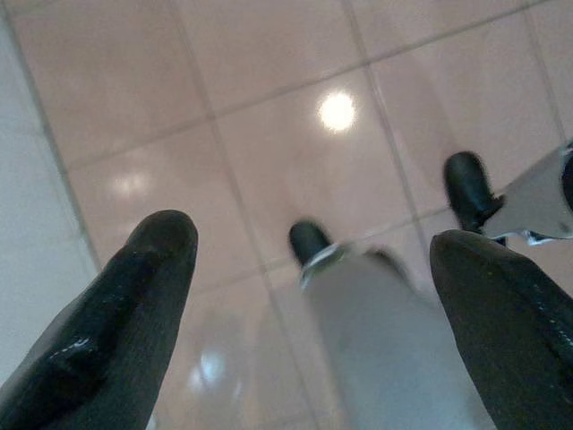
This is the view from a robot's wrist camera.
**Question:** Estimate the real-world distance between point (362,228) and point (230,239). Answer in metres.
**Answer:** Around 0.245 metres.

**Question:** Determine the distance from point (235,12) to point (42,218). Answer in metres.
**Answer:** roughly 0.484 metres

**Question:** How far into the scene is point (322,210), counting from the camera in metres?
**Answer:** Roughly 0.679 metres.

**Question:** Find the distance between point (362,228) and the camera. Answer in metres.
**Answer:** I'd estimate 0.682 metres.

